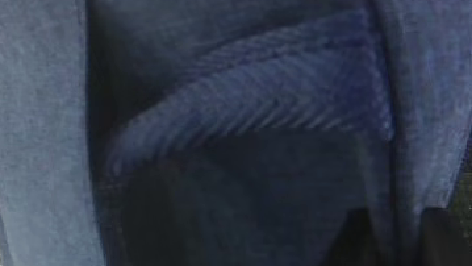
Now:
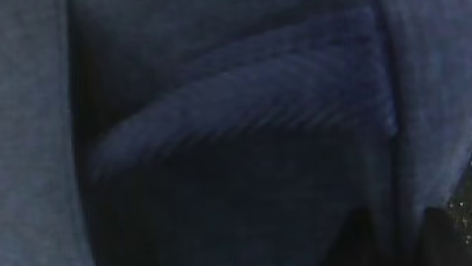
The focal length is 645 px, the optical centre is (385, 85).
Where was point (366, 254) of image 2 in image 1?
on the gripper
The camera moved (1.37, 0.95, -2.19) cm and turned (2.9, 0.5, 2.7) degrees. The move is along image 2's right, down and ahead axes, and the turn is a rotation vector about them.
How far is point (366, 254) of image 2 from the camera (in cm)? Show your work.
Match in image 1: it moves with the camera, so can't triangulate
Depth ~ 9.7 cm
